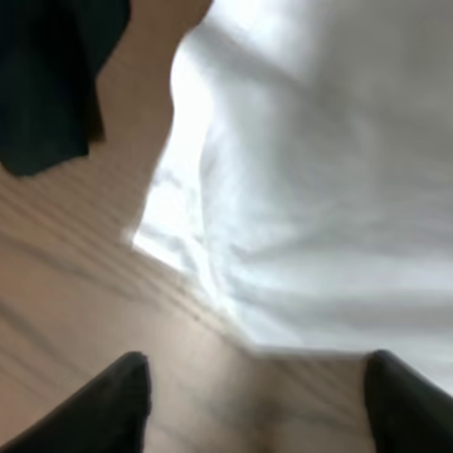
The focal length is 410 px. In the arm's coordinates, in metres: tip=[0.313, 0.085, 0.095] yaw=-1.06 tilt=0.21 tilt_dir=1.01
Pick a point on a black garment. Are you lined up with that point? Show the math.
Black garment: pixel (1, 58)
Going straight down, the gripper lands at: (279, 239)
Offset right in the image ~ -0.105 m
Offset up in the image ~ 0.078 m
Image right, in the arm's axes = (cos(yaw), sin(yaw)) = (cos(-1.06), sin(-1.06)) = (0.489, -0.872)
Image up, in the arm's axes = (-sin(yaw), cos(yaw)) = (0.872, 0.489)
Move = offset right * image right + offset up * image up = -0.105 * (0.489, -0.872) + 0.078 * (0.872, 0.489) = (0.017, 0.130) m
Target = tip + move = (0.313, 0.085) + (0.017, 0.130) = (0.330, 0.215) m
Distance to move = sqrt(0.017**2 + 0.130**2) = 0.131 m
Lined up (within 0.02 m)? 0.131 >= 0.02, so no
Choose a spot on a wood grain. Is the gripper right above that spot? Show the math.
Wood grain: pixel (8, 296)
Going straight down, the gripper lands at: (279, 239)
Offset right in the image ~ -0.151 m
Offset up in the image ~ -0.039 m
Image right, in the arm's axes = (cos(yaw), sin(yaw)) = (cos(-1.06), sin(-1.06)) = (0.489, -0.872)
Image up, in the arm's axes = (-sin(yaw), cos(yaw)) = (0.872, 0.489)
Move = offset right * image right + offset up * image up = -0.151 * (0.489, -0.872) + (-0.039) * (0.872, 0.489) = (-0.108, 0.113) m
Target = tip + move = (0.313, 0.085) + (-0.108, 0.113) = (0.205, 0.198) m
Distance to move = sqrt((-0.108)**2 + 0.113**2) = 0.156 m
Lined up (within 0.02 m)? 0.156 >= 0.02, so no
